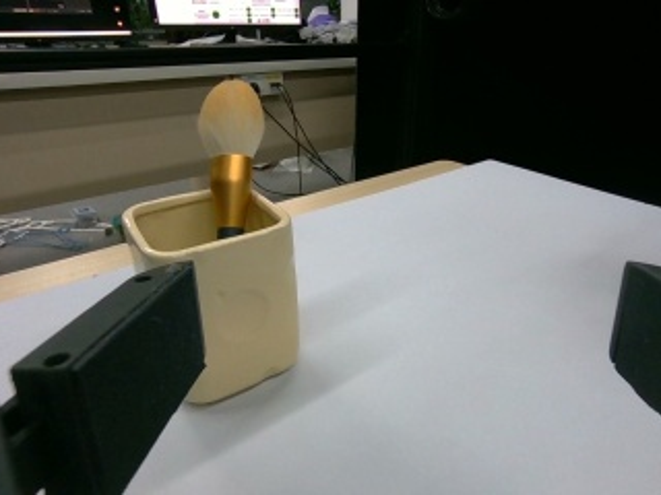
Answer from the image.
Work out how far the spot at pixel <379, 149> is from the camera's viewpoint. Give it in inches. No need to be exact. 62
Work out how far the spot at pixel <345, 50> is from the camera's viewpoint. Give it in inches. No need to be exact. 57
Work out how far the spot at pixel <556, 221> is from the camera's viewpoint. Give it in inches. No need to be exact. 17
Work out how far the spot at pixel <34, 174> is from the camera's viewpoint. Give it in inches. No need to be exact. 58
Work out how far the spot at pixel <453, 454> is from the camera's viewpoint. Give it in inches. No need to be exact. 10
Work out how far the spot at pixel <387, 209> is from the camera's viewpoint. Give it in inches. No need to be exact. 22
